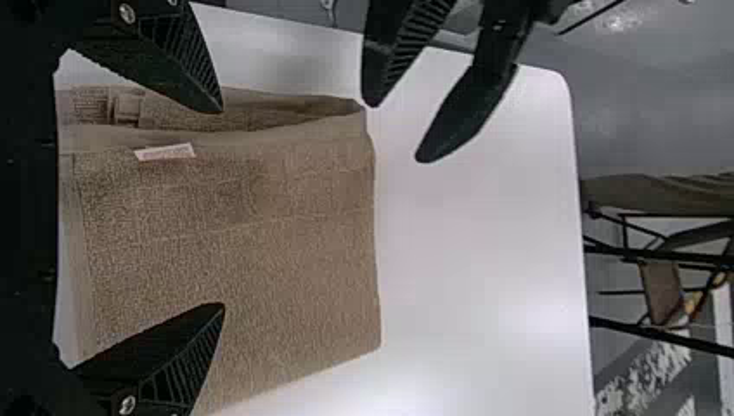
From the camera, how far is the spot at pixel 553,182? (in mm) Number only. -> 511
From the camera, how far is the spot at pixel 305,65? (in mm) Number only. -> 304
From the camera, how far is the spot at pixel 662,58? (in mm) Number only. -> 3072
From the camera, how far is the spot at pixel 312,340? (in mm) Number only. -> 272
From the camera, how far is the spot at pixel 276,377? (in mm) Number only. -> 257
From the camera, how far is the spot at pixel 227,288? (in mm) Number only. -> 242
